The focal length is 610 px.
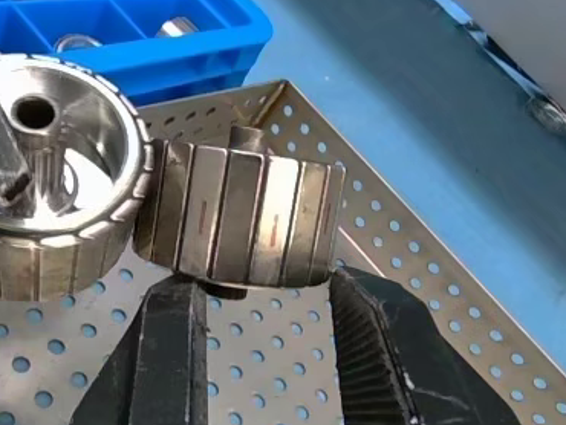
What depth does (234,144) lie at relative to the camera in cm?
10.3

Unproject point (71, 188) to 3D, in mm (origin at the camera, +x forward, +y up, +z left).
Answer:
(98, 4, 36)

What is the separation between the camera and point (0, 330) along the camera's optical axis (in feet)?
0.661

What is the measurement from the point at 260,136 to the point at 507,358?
256mm

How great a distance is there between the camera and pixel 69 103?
98 millimetres

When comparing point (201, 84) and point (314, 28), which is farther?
point (314, 28)

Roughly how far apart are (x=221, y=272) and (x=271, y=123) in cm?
26.2

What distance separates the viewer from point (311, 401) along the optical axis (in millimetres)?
249

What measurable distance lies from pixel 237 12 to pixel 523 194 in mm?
267

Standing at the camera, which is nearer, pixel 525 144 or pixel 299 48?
pixel 299 48

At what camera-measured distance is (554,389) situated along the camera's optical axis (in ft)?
1.020

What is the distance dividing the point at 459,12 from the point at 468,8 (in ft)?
0.057

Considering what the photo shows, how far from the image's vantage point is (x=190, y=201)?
96 millimetres

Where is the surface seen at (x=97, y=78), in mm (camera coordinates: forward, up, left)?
(100, 23, 32)

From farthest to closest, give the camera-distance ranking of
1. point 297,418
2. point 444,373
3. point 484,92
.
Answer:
point 484,92 > point 297,418 > point 444,373

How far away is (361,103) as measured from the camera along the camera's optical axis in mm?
438

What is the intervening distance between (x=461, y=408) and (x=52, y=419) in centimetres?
16.4

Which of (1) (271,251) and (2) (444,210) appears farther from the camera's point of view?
(2) (444,210)

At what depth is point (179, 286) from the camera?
0.281ft

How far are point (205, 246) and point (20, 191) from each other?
0.030 meters

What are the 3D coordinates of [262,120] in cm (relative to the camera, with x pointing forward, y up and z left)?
(35.4, 5.4, 1.3)

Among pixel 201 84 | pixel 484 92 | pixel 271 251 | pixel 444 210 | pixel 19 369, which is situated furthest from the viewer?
pixel 484 92

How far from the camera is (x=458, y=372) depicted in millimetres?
73
